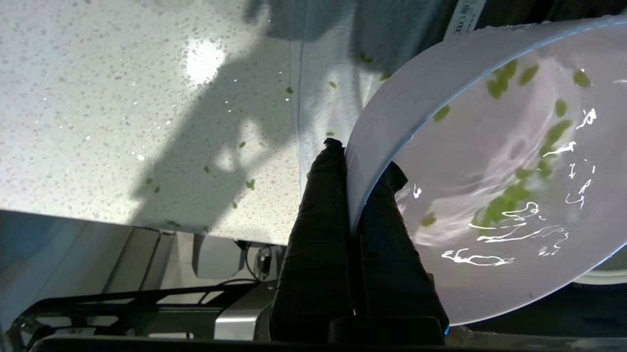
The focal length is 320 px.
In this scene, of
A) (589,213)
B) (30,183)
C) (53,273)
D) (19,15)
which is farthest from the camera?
(53,273)

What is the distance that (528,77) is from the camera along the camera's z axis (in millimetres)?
126

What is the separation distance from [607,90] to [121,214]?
1.330 feet

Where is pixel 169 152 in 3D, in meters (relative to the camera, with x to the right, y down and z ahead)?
(-0.147, -0.029, 0.328)

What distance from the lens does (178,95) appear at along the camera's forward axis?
11.84 inches

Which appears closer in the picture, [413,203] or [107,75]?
[413,203]

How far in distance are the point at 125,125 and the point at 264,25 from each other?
6.40 inches

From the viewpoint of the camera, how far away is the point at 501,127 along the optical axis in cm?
14.0

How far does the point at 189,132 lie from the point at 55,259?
543 mm

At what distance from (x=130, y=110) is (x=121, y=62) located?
4.3 centimetres

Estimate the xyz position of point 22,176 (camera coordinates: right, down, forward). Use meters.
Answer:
(-0.283, -0.005, 0.309)

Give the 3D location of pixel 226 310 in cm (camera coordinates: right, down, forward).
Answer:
(-10.9, 16.4, 40.1)

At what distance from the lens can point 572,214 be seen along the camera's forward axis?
0.144 meters

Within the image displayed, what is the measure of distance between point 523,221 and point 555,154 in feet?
0.112

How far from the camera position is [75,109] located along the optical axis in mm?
288

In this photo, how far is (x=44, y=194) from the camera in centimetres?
32.2

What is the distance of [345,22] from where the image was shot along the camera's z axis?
0.292 m

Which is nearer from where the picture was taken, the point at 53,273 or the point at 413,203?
the point at 413,203

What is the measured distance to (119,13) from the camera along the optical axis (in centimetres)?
25.8

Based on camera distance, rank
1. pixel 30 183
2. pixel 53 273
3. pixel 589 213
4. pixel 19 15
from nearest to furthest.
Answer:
pixel 589 213 < pixel 19 15 < pixel 30 183 < pixel 53 273

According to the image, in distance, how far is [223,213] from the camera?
0.380 metres

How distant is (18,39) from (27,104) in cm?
5.4

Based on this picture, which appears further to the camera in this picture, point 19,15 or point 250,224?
point 250,224
